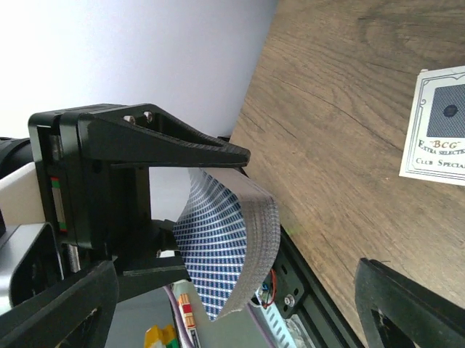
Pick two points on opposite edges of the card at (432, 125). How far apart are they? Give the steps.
Real span ≈ 9.0 cm
Opposite edges: (432, 71), (432, 180)
Span in the image = 180 - 71 = 109 px
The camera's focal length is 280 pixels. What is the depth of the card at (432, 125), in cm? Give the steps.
Distance = focal length · real span / span in the image = 280 · 9.0 / 109 = 23.1 cm
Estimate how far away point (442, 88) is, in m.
0.222
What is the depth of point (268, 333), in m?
0.429
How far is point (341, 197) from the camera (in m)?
0.330
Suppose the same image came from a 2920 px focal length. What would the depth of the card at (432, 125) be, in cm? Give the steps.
Distance = focal length · real span / span in the image = 2920 · 9.0 / 109 = 241.1 cm
